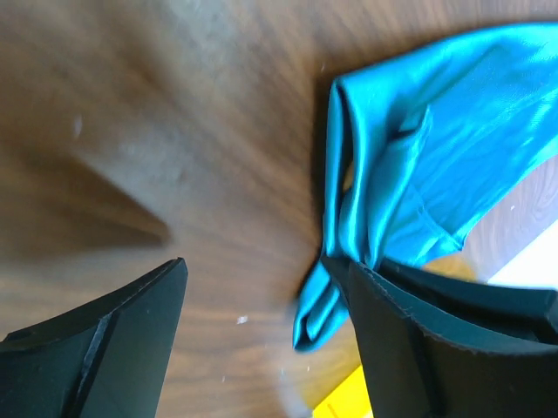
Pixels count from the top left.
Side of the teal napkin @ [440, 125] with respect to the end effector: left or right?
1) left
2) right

2)

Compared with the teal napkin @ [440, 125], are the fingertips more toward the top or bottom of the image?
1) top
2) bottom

2)

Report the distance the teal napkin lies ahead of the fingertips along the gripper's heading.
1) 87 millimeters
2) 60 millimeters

1)

